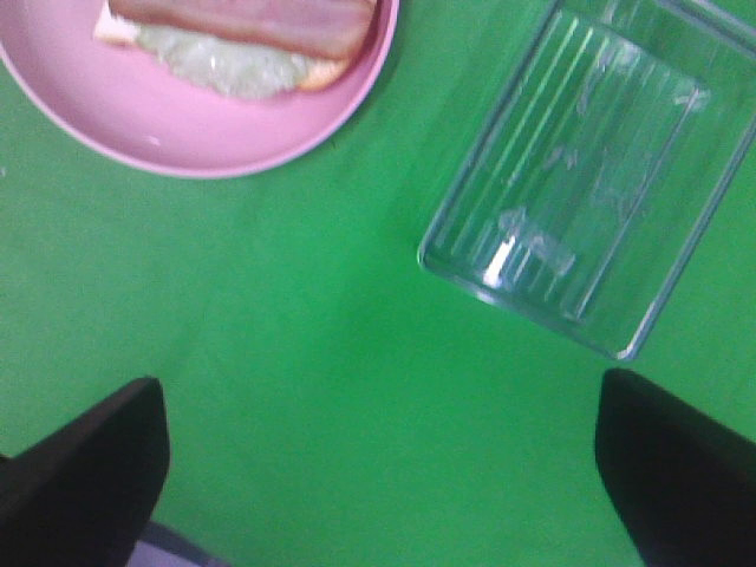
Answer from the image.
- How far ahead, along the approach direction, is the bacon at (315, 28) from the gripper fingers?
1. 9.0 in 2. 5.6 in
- 1
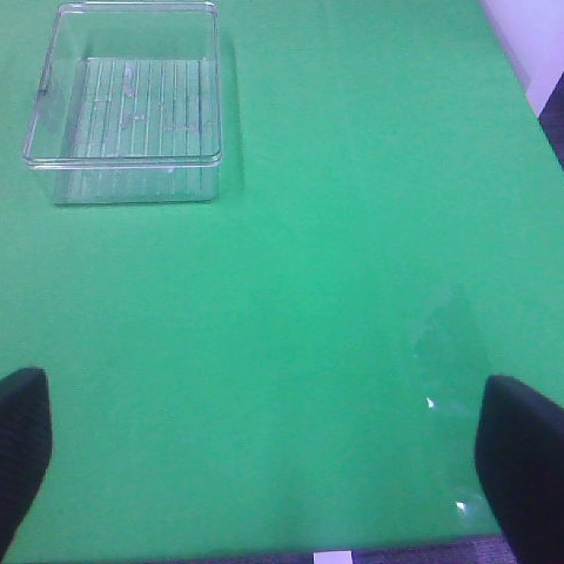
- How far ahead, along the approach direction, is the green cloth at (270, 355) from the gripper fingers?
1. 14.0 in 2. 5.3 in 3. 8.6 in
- 3
